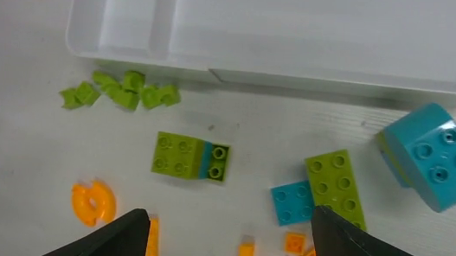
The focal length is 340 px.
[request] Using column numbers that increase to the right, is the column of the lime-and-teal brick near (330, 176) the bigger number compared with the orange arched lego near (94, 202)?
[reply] yes
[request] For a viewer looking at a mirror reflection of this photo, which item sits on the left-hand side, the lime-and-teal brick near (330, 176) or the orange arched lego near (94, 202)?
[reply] the lime-and-teal brick
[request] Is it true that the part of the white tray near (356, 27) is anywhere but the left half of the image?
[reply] yes
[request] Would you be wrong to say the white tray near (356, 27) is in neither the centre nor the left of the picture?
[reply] no
